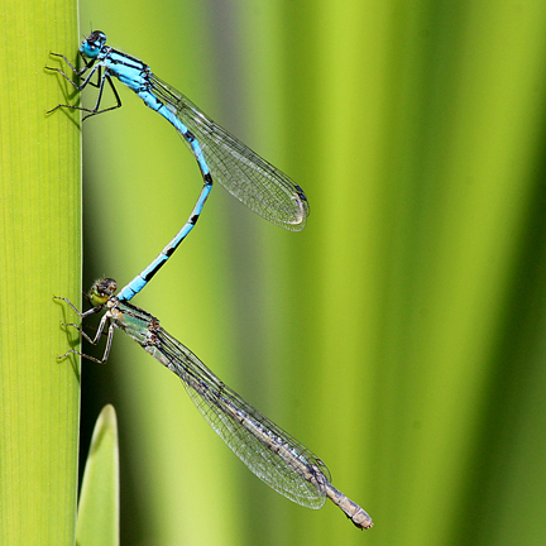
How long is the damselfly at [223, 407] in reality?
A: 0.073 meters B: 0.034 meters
B
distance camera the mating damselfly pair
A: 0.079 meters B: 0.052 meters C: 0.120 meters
A
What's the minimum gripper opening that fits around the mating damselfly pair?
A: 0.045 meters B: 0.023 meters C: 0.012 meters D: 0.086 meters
B
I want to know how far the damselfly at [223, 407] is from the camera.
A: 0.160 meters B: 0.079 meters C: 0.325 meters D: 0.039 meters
B
